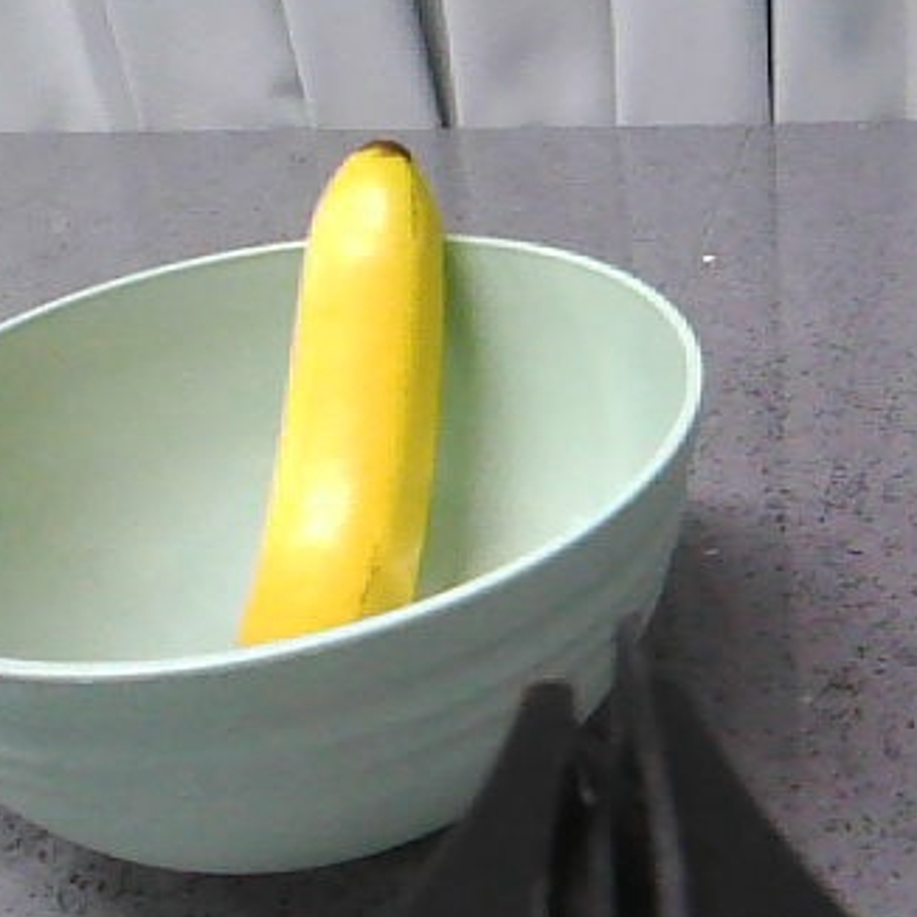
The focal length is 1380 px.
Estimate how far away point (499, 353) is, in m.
0.40
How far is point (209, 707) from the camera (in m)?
0.24
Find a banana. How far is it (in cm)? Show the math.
Location: (355, 417)
Edges: (287, 388), (439, 414)
Size in pixels = √((439 − 287)² + (414 − 388)²) = 154 px
True size ≈ 4.0 cm
Depth = focal length × true size ÷ size in pixels = 1380 × 4.0 ÷ 154 = 35.8 cm
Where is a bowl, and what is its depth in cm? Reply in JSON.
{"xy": [226, 732], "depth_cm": 24.5}
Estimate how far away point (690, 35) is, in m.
0.78
